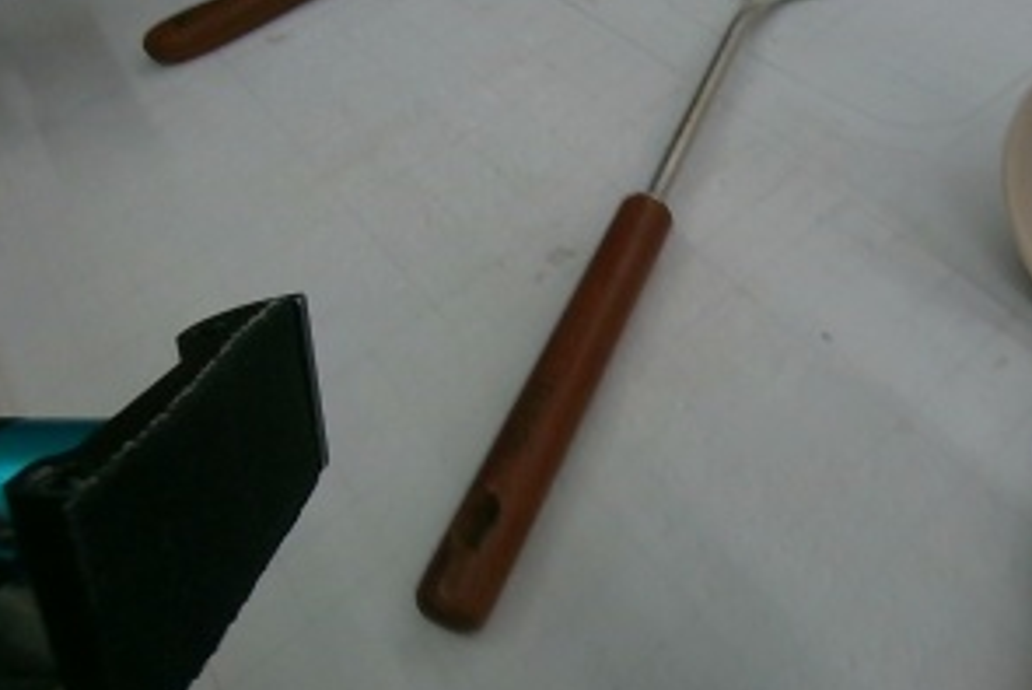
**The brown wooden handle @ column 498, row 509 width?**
0.017 metres

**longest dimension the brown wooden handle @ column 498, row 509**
0.124 metres

